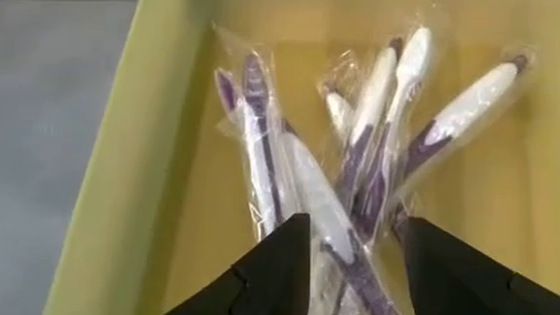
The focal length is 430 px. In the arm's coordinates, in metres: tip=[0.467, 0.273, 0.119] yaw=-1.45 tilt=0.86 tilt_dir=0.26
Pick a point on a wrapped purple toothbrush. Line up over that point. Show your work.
Wrapped purple toothbrush: pixel (345, 238)
Going straight down, the gripper lands at: (375, 294)
Offset right in the image ≈ -0.010 m
Offset up in the image ≈ 0.019 m
Image right, in the arm's axes = (cos(yaw), sin(yaw)) = (cos(-1.45), sin(-1.45)) = (0.121, -0.993)
Image up, in the arm's axes = (-sin(yaw), cos(yaw)) = (0.993, 0.121)
Move = offset right × image right + offset up × image up = -0.010 × (0.121, -0.993) + 0.019 × (0.993, 0.121) = (0.018, 0.012) m
New position = tip + move = (0.467, 0.273) + (0.018, 0.012) = (0.485, 0.285) m
Length of the move = √(0.018² + 0.012²) = 0.022 m
Lined up before the move (within 0.02 m)? 0.022 ≥ 0.02, so no
